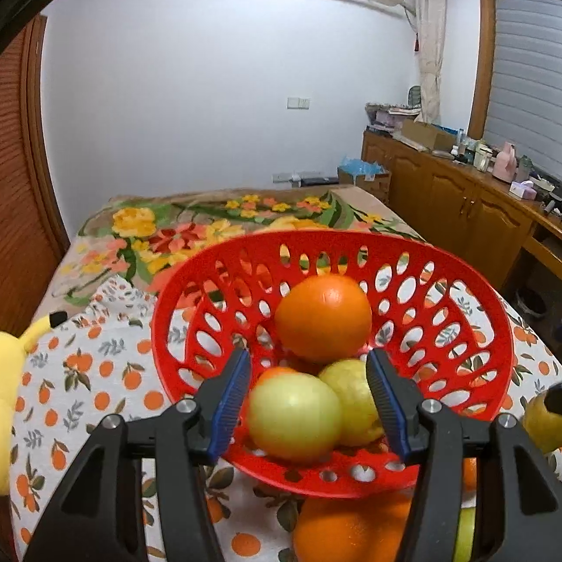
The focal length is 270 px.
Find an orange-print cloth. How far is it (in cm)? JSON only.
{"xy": [92, 367], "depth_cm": 20.7}
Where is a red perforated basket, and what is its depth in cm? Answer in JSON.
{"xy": [417, 287], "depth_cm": 24.4}
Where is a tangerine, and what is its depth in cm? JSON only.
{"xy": [323, 320], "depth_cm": 20.2}
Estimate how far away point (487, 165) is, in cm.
126.8
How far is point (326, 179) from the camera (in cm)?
208.9
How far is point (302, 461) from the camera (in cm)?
12.6
